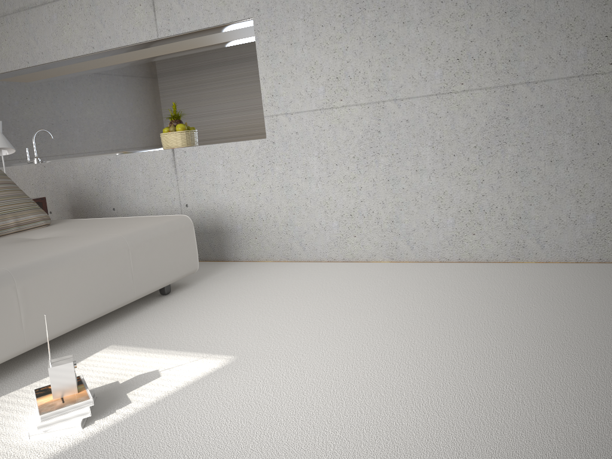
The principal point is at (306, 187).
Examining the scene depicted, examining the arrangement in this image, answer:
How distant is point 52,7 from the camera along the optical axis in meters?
4.99

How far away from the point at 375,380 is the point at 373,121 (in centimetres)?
215

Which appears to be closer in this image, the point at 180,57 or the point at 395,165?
the point at 395,165

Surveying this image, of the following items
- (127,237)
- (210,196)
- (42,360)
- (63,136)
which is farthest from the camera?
(63,136)

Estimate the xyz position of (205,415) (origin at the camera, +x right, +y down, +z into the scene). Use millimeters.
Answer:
(-381, 865, 2001)

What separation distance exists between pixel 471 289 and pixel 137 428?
200 centimetres

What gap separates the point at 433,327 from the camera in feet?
8.55

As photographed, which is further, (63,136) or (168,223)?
(63,136)

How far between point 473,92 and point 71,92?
6367 mm

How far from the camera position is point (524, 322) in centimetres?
255

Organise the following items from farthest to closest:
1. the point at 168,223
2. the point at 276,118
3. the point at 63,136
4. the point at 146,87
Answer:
the point at 146,87 → the point at 63,136 → the point at 276,118 → the point at 168,223

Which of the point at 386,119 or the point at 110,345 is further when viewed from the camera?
the point at 386,119

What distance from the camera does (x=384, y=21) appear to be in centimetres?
373

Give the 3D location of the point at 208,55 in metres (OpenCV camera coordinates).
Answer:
(-1.68, -2.27, 9.12)

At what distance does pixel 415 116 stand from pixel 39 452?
291 centimetres

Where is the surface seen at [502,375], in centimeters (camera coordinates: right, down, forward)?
(77, 73, 206)

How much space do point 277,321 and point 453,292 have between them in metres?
1.05

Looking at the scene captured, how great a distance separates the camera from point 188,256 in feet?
12.5

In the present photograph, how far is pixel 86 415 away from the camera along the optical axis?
2022mm

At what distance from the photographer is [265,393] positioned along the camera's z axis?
6.97ft

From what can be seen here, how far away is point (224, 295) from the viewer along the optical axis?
355 cm

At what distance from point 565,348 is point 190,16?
143 inches

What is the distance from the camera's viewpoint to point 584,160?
10.9ft
